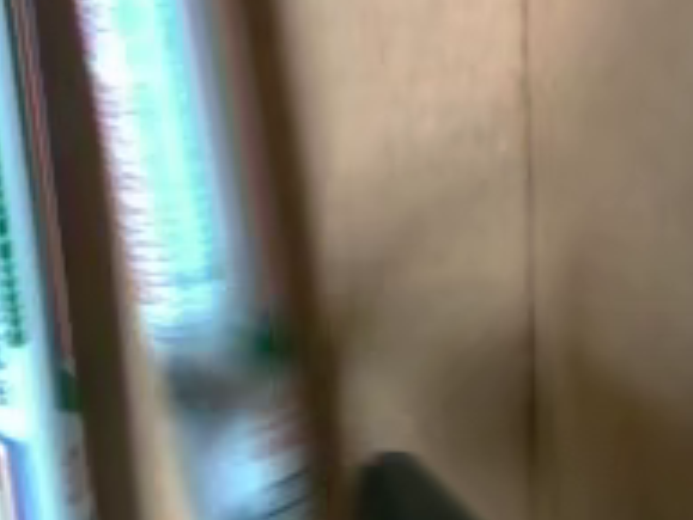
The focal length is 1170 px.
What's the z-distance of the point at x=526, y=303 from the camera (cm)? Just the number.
14.7
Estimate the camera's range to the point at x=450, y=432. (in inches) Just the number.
5.9
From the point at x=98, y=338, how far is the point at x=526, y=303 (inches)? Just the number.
2.0
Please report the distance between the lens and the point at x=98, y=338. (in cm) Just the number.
13.9
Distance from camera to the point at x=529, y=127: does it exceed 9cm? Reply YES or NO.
YES
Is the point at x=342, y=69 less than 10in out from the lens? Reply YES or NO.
YES
